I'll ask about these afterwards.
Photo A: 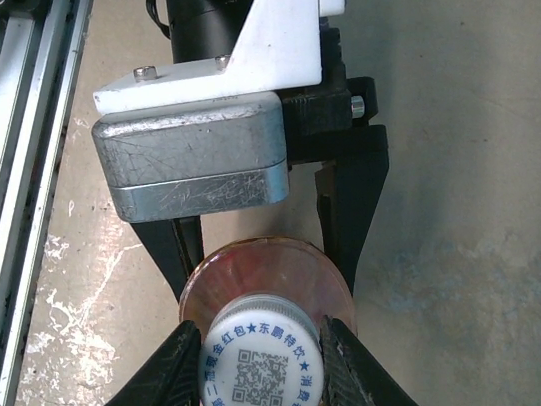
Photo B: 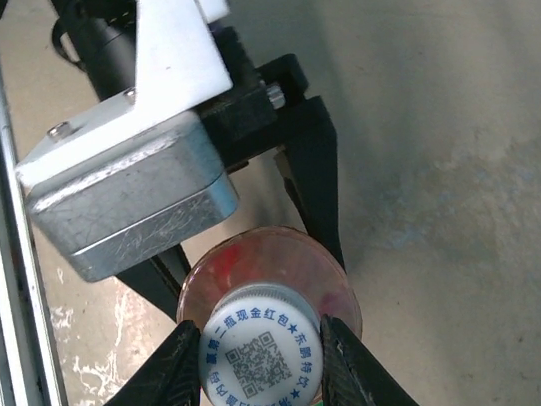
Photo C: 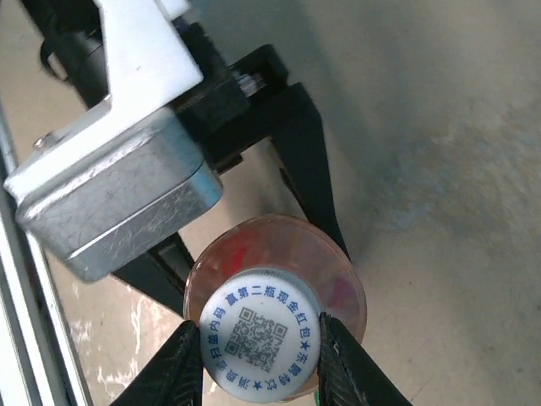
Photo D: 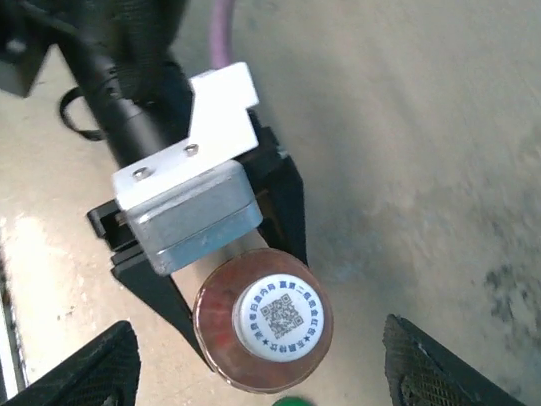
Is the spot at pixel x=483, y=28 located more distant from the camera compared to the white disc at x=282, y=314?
yes
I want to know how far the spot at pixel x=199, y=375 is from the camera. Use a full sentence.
Measured from the camera, the spot at pixel x=199, y=375 is 29.3 cm away.
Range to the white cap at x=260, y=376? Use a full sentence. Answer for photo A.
As far as I can tell, the white cap at x=260, y=376 is 8.8 cm from the camera.
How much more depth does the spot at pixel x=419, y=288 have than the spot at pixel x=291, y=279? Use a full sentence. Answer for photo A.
Relative to the camera, the spot at pixel x=419, y=288 is deeper than the spot at pixel x=291, y=279 by 14.3 cm.
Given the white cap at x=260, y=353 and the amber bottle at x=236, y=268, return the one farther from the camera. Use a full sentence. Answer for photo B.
Looking at the white cap at x=260, y=353 and the amber bottle at x=236, y=268, the one further back is the amber bottle.
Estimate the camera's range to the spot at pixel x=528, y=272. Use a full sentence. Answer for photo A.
The scene depth at the spot at pixel x=528, y=272 is 28.1 cm.
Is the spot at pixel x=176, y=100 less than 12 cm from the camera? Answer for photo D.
no
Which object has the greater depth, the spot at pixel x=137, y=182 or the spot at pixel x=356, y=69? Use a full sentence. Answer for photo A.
In terms of distance to the camera, between the spot at pixel x=137, y=182 and the spot at pixel x=356, y=69 the larger belongs to the spot at pixel x=356, y=69.
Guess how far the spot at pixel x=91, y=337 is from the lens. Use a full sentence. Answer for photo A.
Seen from the camera, the spot at pixel x=91, y=337 lies at a depth of 26.6 cm.
